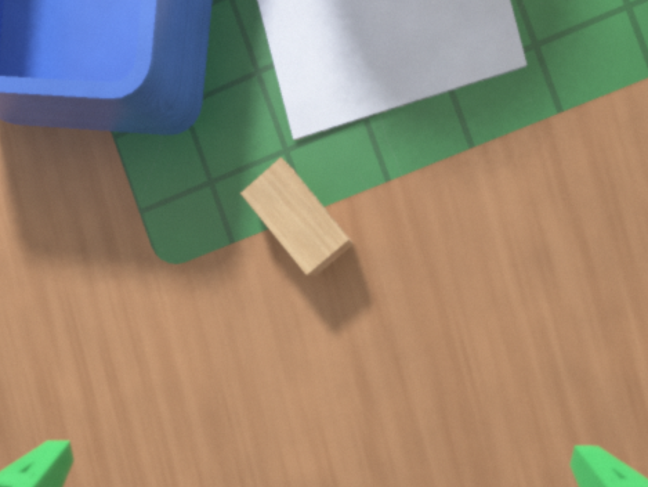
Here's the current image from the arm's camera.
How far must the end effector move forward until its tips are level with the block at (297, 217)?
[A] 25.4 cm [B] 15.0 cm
B
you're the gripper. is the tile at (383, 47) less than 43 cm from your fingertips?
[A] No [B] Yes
B
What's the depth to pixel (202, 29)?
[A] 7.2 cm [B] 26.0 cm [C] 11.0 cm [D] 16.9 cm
B
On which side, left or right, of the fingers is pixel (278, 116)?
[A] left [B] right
A
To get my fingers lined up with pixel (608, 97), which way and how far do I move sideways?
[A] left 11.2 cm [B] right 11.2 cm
B
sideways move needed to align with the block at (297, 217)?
left 1.0 cm
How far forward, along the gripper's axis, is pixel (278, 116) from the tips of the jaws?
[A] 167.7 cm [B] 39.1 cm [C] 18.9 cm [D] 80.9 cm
C
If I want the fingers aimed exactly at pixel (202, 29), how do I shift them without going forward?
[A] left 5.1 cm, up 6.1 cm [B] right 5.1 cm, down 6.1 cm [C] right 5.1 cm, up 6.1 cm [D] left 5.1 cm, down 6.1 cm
A
